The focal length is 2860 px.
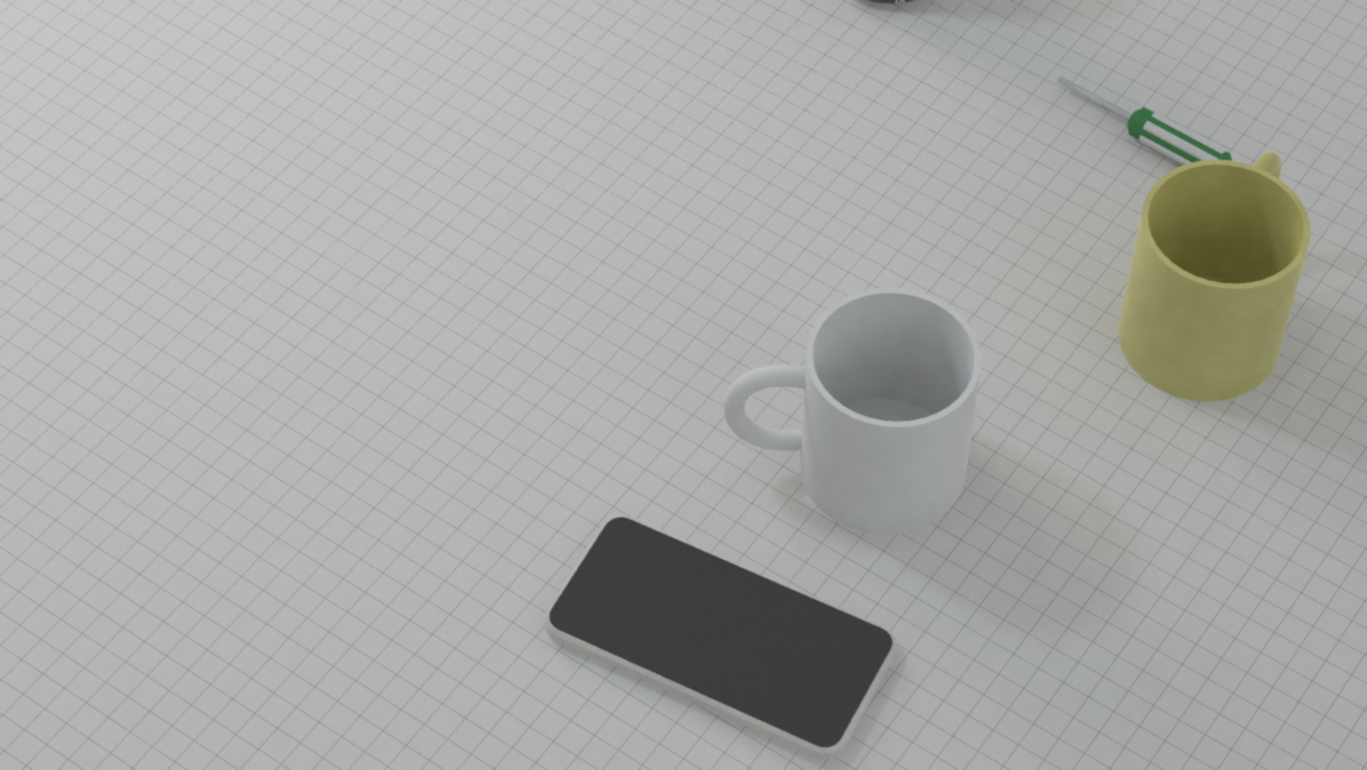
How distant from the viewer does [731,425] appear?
4.344 ft

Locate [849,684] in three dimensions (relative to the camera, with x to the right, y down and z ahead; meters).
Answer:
(0.074, 0.133, 1.276)

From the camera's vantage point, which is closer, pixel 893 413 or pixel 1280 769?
pixel 1280 769

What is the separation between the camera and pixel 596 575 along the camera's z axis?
131.0 centimetres

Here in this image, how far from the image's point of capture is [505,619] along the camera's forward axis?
51.40 inches

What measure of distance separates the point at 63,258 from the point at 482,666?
323 millimetres

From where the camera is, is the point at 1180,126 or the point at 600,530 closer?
the point at 600,530

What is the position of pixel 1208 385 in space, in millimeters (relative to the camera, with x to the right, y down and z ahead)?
(251, 0, 1371)

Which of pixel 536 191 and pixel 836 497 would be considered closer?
pixel 836 497

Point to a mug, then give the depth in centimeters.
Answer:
[1222, 244], 140.2 centimeters

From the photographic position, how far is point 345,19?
153.2 cm

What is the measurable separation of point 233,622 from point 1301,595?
489mm

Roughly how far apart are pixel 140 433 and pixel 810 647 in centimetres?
34.0

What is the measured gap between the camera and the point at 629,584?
130.7cm

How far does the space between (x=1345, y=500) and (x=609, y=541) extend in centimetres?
34.7

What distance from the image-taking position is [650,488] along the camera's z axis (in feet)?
4.427

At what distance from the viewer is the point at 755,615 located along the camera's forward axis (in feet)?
4.257

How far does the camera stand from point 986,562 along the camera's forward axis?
1325 millimetres
